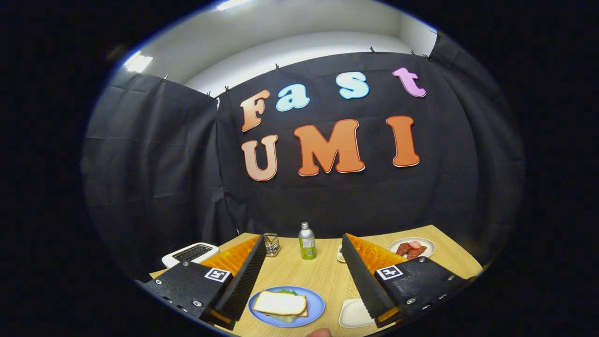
Looking through the camera, the green label at (306, 241) is about 53.4 cm away.
Looking through the camera, the white toaster at (189, 253) is about 31.7 cm away.
In camera coordinates, the surface at (414, 124) has a depth of 63.7 cm.
The range from the camera to the surface at (298, 135) is 89.0 cm.
